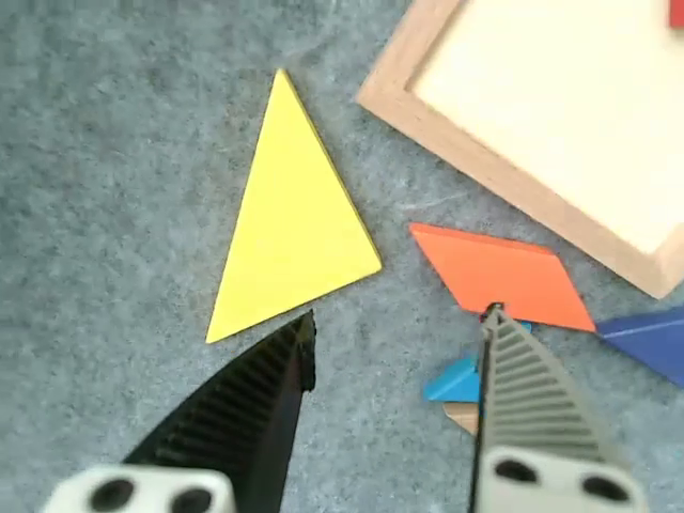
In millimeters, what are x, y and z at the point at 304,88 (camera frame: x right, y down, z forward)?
(-11, -50, 143)

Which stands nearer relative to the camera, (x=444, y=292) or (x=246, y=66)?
(x=246, y=66)

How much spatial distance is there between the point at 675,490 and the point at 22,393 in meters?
0.28

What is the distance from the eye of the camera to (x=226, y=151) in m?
0.15

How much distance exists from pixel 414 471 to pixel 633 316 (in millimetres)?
108

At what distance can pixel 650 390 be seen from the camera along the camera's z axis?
0.19 m

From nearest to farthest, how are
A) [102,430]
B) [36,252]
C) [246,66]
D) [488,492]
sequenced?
[488,492] → [246,66] → [36,252] → [102,430]

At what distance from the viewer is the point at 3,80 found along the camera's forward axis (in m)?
0.14

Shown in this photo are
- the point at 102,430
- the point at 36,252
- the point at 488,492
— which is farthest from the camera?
the point at 102,430

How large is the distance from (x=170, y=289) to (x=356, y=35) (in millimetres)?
104

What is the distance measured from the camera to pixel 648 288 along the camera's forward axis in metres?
0.16

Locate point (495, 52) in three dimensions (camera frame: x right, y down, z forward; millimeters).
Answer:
(43, -57, 136)

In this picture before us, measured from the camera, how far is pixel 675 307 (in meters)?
0.17

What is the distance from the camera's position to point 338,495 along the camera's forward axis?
216 mm

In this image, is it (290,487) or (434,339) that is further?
(290,487)

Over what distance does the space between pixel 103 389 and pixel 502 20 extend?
0.19 meters

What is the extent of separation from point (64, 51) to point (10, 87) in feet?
0.07

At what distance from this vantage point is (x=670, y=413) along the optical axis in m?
0.19

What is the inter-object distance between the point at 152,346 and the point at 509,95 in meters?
0.15

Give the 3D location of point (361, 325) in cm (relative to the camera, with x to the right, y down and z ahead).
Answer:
(0.8, 2.5, 17.8)

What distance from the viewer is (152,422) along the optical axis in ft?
0.65

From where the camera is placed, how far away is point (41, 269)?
16.9cm

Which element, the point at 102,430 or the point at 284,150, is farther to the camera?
the point at 102,430
